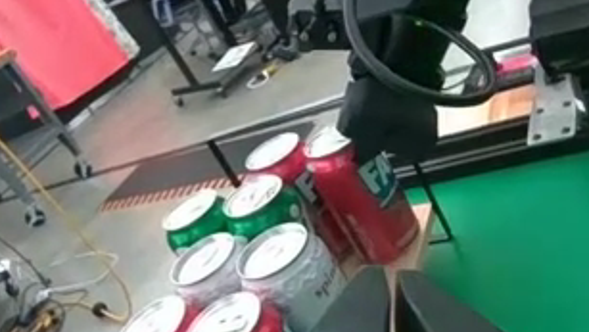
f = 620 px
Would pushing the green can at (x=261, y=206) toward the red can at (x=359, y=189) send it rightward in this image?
yes
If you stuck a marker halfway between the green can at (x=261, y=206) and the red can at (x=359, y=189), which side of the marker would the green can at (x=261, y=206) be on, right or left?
left
